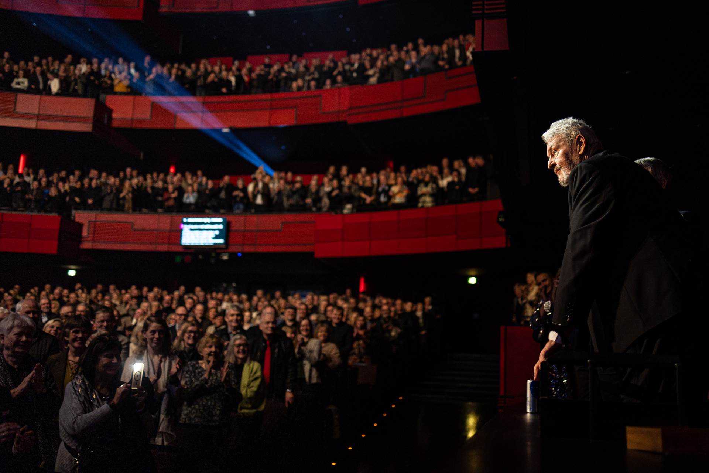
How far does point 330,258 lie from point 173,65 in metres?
9.53

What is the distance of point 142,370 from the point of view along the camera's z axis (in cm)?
380

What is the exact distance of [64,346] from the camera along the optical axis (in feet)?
15.6

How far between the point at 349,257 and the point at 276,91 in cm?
613

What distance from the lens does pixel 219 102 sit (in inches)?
738

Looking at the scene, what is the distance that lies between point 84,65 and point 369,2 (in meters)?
9.25

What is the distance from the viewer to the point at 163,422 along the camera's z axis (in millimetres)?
4684

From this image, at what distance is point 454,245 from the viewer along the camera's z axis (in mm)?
14086

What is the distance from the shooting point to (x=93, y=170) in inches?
700

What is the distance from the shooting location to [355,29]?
19.6 meters

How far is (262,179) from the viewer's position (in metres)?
17.2

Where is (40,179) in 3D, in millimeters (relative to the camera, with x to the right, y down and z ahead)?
(-8733, -1576, 16938)

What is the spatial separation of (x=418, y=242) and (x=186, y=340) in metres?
9.78

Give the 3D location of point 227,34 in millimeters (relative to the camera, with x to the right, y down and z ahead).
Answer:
(-4317, -6861, 20672)

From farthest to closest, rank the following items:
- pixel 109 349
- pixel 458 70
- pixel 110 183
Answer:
pixel 110 183
pixel 458 70
pixel 109 349

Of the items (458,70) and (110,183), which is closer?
(458,70)

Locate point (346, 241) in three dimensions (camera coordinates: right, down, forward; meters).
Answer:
(-0.19, 0.14, 15.64)

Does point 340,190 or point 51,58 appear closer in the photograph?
point 340,190

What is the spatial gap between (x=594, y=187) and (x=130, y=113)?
1900 cm

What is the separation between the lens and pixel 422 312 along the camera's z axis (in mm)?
11789

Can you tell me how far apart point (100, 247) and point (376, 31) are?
10.6 meters

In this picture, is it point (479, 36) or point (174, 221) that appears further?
point (174, 221)

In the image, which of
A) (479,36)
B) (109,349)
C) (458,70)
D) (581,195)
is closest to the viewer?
(581,195)
